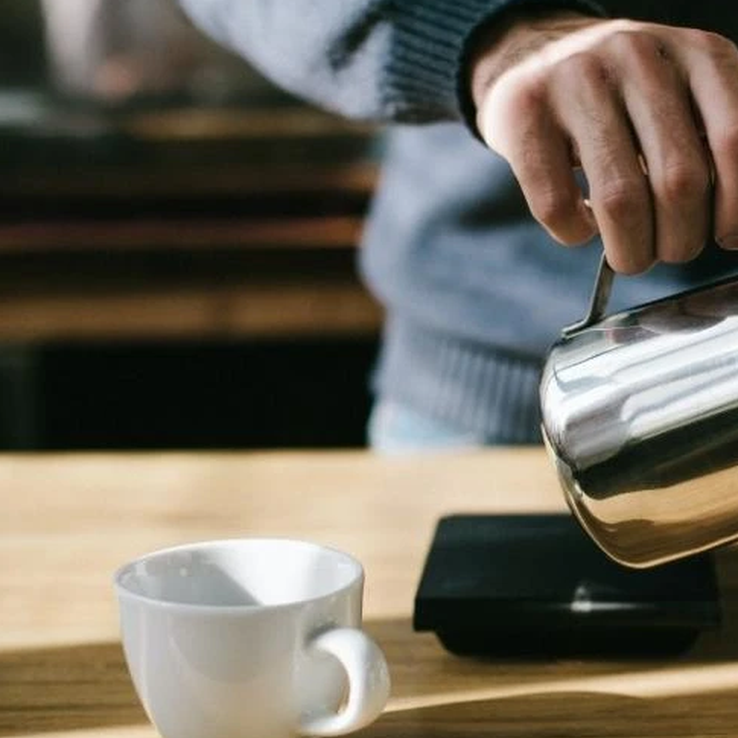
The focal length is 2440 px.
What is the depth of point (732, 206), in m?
0.863
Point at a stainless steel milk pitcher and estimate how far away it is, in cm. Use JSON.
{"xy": [723, 408], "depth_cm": 86.1}
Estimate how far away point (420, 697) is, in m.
0.906
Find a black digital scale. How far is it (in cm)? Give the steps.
Location: (556, 592)
Edges: (422, 577), (720, 610)
Size in pixels = sqrt((720 - 422)**2 + (610 - 577)**2) = 300 px
True size ~ 11.6 cm
Distance from the camera = focal length * true size / size in pixels = 2440 * 11.6 / 300 = 94.3 cm
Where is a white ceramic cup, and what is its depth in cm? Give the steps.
Location: (248, 652)
Edges: (120, 606), (385, 700)
Size in pixels = sqrt((385 - 120)**2 + (700 - 606)**2) = 281 px
True size ~ 9.6 cm
Distance from the camera = focal length * true size / size in pixels = 2440 * 9.6 / 281 = 83.4 cm
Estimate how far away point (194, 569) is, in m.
0.884
